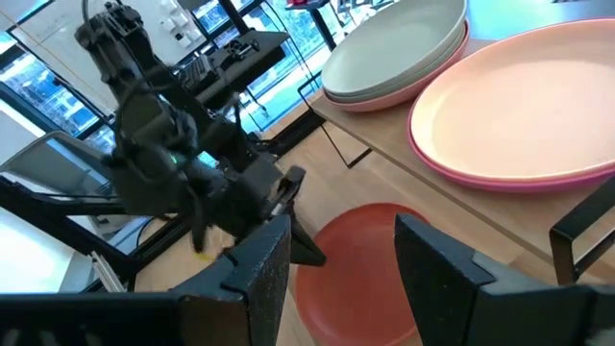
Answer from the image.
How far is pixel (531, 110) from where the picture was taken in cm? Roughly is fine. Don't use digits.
Twenty-five centimetres
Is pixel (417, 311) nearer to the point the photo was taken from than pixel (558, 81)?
Yes
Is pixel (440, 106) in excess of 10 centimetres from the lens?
Yes
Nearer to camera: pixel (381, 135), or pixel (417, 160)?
Pixel (417, 160)
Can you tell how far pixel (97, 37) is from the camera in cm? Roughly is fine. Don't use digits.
Thirty-nine centimetres
